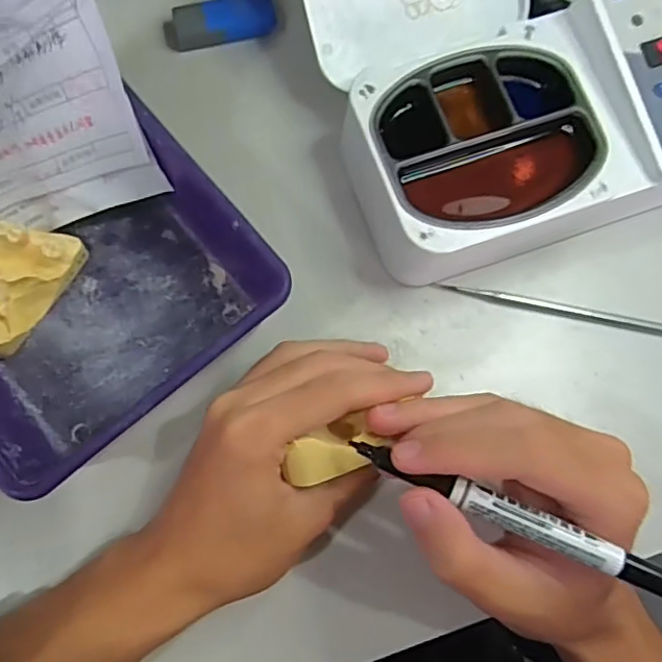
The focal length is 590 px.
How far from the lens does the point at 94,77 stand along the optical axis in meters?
0.279

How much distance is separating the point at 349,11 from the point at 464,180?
0.368ft

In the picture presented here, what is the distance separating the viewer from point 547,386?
0.335m

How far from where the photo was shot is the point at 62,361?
1.021 ft

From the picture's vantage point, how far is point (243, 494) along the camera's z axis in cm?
23.9

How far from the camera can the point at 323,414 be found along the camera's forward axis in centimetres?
24.1

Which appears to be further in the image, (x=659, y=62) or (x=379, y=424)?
(x=659, y=62)

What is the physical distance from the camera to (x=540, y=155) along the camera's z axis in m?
0.324

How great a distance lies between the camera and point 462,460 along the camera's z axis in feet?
0.727

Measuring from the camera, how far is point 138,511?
0.300 m

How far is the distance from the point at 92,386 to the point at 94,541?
8.1 cm

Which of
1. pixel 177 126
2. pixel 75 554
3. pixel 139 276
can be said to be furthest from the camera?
pixel 177 126

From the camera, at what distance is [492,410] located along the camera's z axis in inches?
9.48

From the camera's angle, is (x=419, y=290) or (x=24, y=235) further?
(x=419, y=290)

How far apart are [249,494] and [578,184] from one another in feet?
0.733

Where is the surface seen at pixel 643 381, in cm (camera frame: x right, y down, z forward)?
(16.9, 2.8, 33.9)

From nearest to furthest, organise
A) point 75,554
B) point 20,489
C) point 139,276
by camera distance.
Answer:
point 20,489
point 75,554
point 139,276

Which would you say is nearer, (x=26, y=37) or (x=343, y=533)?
(x=26, y=37)

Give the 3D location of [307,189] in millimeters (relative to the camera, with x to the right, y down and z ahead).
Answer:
(-16, -83, 353)

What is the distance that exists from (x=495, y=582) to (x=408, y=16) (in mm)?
293

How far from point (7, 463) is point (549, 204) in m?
0.283

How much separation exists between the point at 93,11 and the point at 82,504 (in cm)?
23.9

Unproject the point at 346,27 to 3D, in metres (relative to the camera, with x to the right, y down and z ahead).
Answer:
(0.007, -0.165, 0.330)
